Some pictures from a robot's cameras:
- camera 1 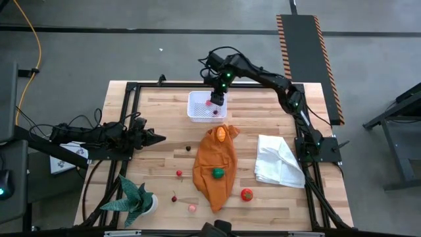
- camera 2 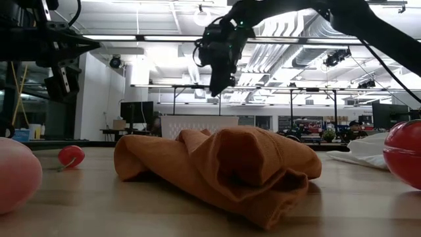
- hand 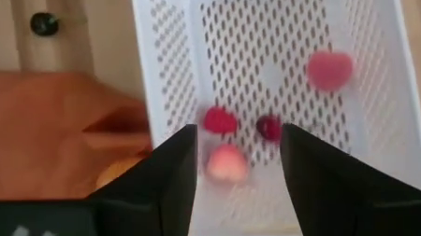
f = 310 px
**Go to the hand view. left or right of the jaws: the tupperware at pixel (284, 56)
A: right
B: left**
A

